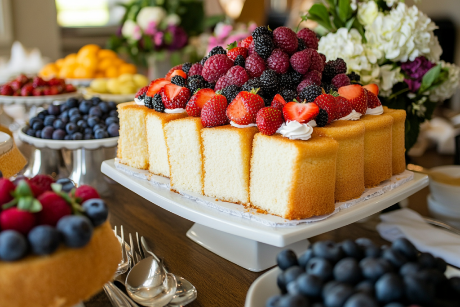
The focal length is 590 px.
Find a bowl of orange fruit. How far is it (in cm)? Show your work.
Location: (87, 65)
Endpoints: (40, 70), (134, 64)
Size in the image = sqrt((134 - 40)^2 + (70 - 64)^2) = 94 px
Physical size: about 21.7 cm
Depth = focal length * physical size / size in the image = 590 * 21.7 / 94 = 136.2 cm
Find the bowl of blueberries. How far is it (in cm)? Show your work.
Location: (74, 126)
Endpoints: (19, 133), (118, 120)
Size in the image = sqrt((118 - 19)^2 + (133 - 120)^2) = 100 px
Physical size: about 14.3 cm
Depth = focal length * physical size / size in the image = 590 * 14.3 / 100 = 84.4 cm
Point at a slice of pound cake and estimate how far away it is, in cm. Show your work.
Location: (293, 175)
Endpoints: (251, 168), (334, 183)
Size in the image = sqrt((334 - 251)^2 + (183 - 168)^2) = 84 px
Physical size: about 9.0 cm
Depth = focal length * physical size / size in the image = 590 * 9.0 / 84 = 63.2 cm
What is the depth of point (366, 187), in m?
0.699
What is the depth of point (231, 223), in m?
0.602
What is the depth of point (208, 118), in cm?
66.0
